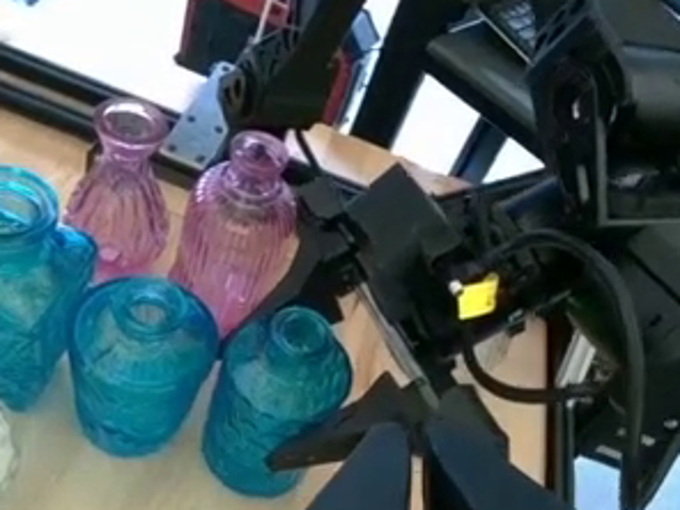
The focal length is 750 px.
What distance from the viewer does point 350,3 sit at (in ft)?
1.901

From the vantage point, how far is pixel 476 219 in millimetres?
338

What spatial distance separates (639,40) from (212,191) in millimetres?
221

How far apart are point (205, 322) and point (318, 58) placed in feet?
1.090

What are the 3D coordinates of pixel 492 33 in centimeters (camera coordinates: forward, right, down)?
(102.0, 20.3, -29.3)

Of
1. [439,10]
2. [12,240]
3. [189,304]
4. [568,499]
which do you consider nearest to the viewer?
[12,240]

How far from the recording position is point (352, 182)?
81.6 cm

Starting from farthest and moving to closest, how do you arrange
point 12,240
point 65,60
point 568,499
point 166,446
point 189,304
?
1. point 65,60
2. point 568,499
3. point 166,446
4. point 189,304
5. point 12,240

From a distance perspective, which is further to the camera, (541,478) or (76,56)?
(76,56)

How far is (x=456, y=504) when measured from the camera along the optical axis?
0.263 feet

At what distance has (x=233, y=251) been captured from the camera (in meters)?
0.419

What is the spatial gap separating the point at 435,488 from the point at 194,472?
0.322 m

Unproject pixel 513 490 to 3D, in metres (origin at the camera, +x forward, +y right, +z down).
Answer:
(0.078, 0.019, 0.025)

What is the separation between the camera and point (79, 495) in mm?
358

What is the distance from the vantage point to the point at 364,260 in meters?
0.345

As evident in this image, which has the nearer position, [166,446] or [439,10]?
[166,446]

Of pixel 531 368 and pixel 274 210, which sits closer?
pixel 274 210

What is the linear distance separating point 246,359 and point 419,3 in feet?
2.547

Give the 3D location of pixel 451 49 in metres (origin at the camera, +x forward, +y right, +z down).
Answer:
(0.993, 0.144, -0.265)

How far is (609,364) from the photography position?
31.7 cm

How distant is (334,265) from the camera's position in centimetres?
36.6

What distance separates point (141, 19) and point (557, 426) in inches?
86.07

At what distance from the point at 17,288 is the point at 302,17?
1.194 feet
